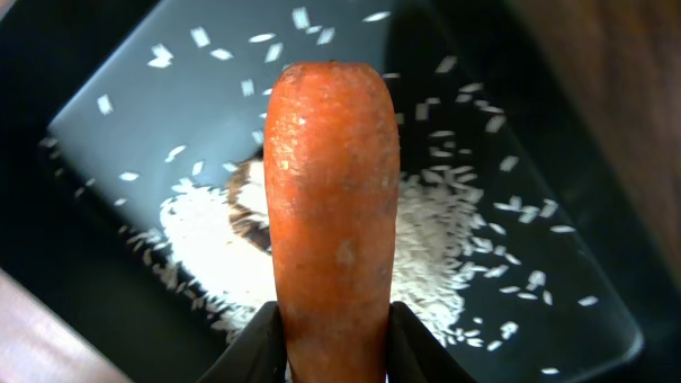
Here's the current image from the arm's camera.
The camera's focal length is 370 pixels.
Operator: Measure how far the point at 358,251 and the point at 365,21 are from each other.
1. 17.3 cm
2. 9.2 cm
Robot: 2
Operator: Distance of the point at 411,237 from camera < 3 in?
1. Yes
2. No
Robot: 2
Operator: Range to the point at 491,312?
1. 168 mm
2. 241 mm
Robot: 1
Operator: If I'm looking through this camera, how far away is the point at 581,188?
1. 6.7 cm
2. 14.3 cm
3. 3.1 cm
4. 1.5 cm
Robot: 2
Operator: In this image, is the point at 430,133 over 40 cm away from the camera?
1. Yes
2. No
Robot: 2
